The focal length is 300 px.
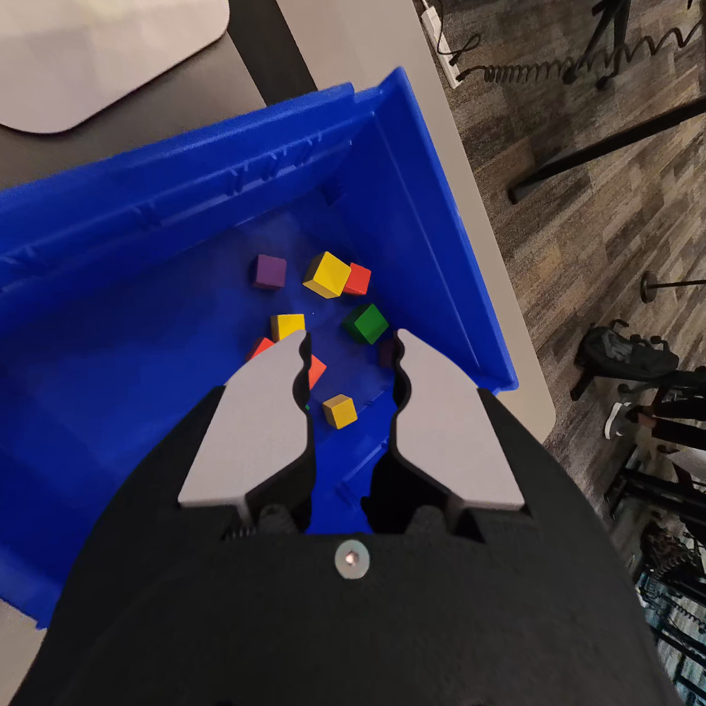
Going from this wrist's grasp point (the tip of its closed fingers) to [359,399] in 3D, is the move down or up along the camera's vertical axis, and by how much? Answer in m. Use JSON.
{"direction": "down", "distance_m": 0.051}

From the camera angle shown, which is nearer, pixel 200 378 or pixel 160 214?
pixel 160 214

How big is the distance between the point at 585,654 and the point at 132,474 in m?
0.086

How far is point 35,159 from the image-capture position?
164mm

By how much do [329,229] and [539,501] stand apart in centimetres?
23.6

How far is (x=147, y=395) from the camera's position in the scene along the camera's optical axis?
19.5 centimetres

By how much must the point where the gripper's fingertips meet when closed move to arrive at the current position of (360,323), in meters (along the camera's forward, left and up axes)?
(0.095, -0.006, 0.015)

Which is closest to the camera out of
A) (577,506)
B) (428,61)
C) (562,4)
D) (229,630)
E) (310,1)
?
(229,630)

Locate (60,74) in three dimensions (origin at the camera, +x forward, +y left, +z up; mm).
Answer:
(163, 161, 154)

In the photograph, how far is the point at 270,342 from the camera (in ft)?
0.688

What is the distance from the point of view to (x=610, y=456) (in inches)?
87.75

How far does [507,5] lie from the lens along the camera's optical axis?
1334 mm

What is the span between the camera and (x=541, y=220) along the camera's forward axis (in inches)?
62.52

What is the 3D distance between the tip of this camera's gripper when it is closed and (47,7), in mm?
242

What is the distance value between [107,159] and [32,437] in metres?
0.167

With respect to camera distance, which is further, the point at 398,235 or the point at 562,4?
the point at 562,4

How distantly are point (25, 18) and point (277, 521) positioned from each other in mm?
279

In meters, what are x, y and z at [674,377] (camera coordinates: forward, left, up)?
(1.609, -1.747, -0.133)

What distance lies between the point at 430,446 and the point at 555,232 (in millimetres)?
2058

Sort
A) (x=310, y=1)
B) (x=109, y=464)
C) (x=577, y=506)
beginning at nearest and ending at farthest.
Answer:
(x=577, y=506), (x=109, y=464), (x=310, y=1)

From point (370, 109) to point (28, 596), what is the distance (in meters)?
0.303

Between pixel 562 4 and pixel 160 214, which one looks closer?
pixel 160 214

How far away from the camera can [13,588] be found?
13.6 centimetres

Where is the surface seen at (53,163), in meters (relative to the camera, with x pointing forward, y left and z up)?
(0.167, 0.169, 0.107)

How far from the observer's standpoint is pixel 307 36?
0.229 m

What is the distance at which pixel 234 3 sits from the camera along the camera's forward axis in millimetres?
203

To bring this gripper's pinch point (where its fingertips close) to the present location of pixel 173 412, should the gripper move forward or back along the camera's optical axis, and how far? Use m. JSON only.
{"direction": "forward", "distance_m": 0.059}
